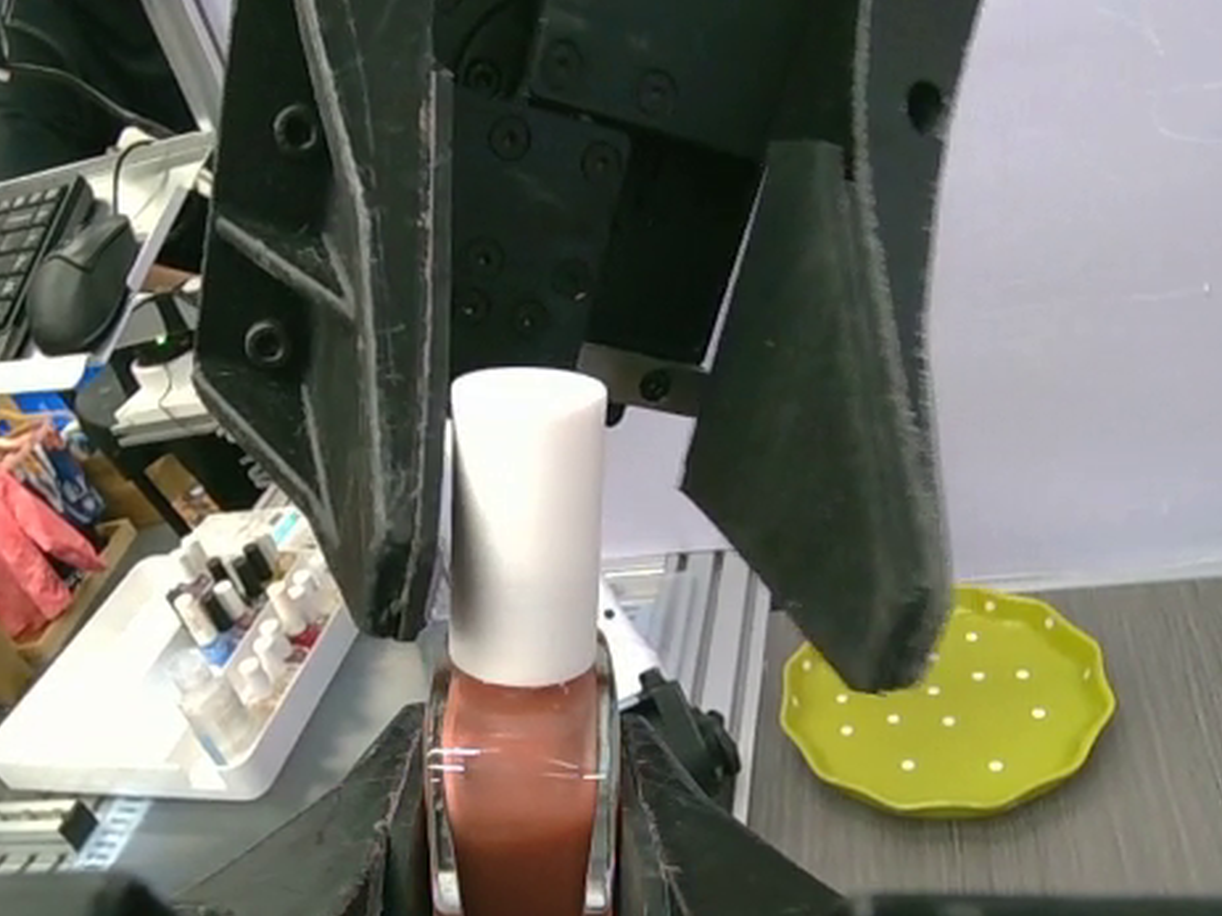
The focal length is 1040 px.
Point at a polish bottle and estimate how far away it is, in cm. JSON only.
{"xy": [523, 716], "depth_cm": 10.9}
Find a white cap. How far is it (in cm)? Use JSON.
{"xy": [529, 423], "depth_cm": 10.0}
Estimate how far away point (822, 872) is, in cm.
58.8
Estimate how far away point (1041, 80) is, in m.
0.575
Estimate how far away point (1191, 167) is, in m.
0.587
